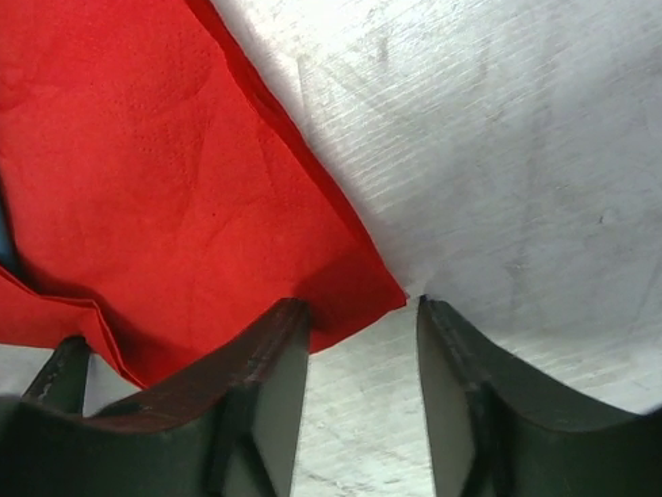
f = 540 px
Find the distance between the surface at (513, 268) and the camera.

around 0.135 m

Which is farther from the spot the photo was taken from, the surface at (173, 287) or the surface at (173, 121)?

the surface at (173, 287)

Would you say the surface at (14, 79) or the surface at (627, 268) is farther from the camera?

the surface at (14, 79)

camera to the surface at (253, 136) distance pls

around 0.134 m

